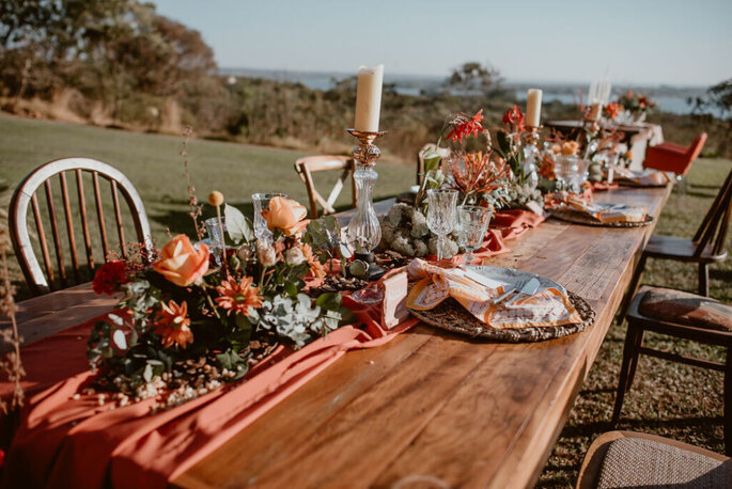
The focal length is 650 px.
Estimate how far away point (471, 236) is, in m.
1.45
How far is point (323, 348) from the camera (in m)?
1.09
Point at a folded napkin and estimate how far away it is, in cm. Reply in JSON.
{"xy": [482, 299], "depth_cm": 122.7}
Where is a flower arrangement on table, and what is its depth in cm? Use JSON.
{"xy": [209, 308], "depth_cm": 103.7}
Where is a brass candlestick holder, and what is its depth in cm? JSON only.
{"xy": [363, 202], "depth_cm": 144.0}
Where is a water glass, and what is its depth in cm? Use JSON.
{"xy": [441, 215], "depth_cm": 145.4}
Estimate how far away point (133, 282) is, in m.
0.94
